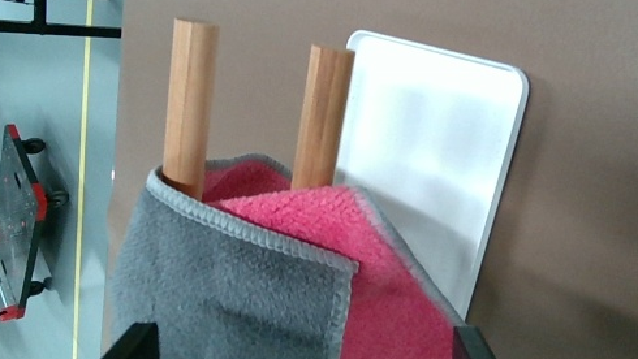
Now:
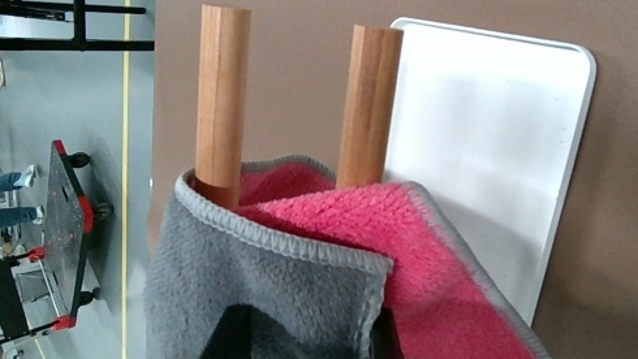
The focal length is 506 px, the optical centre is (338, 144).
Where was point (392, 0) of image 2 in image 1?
[352, 13]
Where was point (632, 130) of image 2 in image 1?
[556, 145]
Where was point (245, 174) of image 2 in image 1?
[207, 172]
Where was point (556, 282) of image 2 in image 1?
[489, 278]
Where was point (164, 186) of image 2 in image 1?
[128, 179]
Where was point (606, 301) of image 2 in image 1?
[530, 295]
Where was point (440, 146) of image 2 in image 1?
[391, 151]
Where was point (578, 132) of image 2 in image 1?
[511, 144]
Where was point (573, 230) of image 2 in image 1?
[504, 232]
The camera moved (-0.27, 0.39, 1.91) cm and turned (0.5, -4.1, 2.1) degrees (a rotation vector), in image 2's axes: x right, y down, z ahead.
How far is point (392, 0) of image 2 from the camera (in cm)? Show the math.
In image 1: (352, 13)
Lens distortion: small
Without the rotation = (352, 13) rotated by (-0.5, 4.1, -2.1) degrees = (384, 16)
Disparity in y = 16 − 0 = 16 px
Pixels from centre = 16 − 144 = -128 px
Depth = (focal length × move down − pixels from centre × move ahead) ÷ disparity = (506 × 0.39 − (-128) × 1.91) ÷ 16 = (197.34 − (-244.48)) ÷ 16 = 441.82 ÷ 16 = 27.6 cm
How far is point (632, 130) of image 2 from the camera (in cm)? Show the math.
In image 1: (556, 145)
Lens distortion: small
Without the rotation = (556, 145) rotated by (-0.5, 4.1, -2.1) degrees = (600, 141)
Disparity in x = 600 − 632 = -32 px
Pixels from centre = 600 − 338 = 262 px
Depth = (focal length × move right − pixels from centre × move ahead) ÷ disparity = (506 × (-0.27) − 262 × 1.91) ÷ (-32) = (-136.62 − 500.42) ÷ (-32) = -637.04 ÷ (-32) = 19.9 cm
